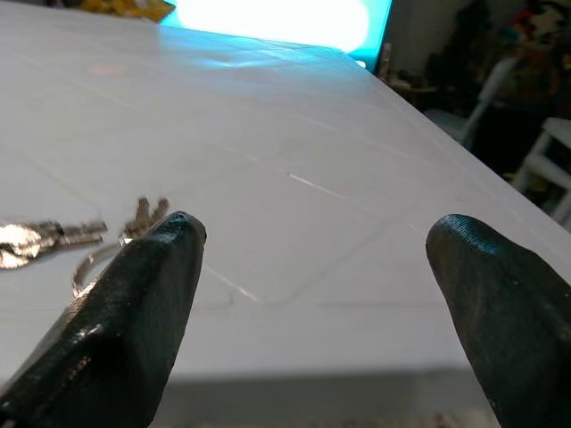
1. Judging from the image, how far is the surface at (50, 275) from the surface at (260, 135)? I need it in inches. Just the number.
8.1
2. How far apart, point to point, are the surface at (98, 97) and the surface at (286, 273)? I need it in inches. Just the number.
11.0
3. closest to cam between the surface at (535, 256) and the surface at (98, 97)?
surface at (535, 256)
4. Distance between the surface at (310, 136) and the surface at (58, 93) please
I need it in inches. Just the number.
9.6
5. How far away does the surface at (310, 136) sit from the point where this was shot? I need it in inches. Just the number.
13.4
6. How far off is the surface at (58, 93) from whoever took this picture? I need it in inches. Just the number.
13.5
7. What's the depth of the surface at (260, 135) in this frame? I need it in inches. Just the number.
12.8
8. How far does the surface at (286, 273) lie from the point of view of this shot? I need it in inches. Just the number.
7.2
